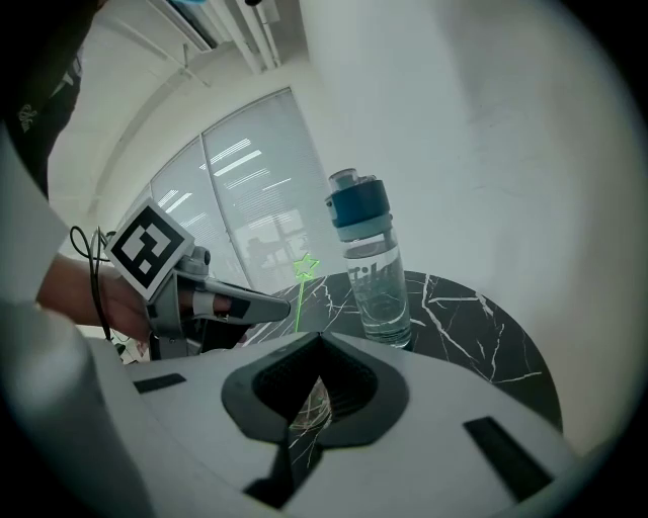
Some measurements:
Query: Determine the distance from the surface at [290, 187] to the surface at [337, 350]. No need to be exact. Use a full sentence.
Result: Going straight from the surface at [290, 187] to the surface at [337, 350] covers 141 centimeters.
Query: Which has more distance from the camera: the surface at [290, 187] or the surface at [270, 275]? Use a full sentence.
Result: Comparing the surface at [270, 275] with the surface at [290, 187], the object at greater depth is the surface at [270, 275].
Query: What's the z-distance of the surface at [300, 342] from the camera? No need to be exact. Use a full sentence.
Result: The surface at [300, 342] has a depth from the camera of 9 centimeters.
